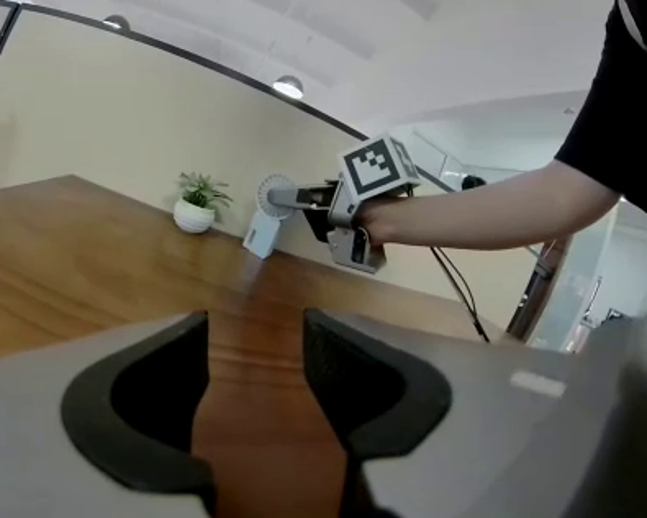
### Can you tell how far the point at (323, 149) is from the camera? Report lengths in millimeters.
421 millimeters

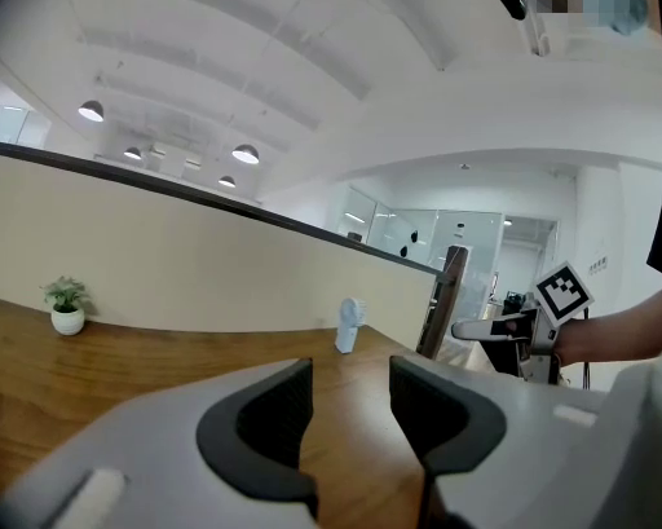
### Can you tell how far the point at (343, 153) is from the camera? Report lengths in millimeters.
2925 millimeters

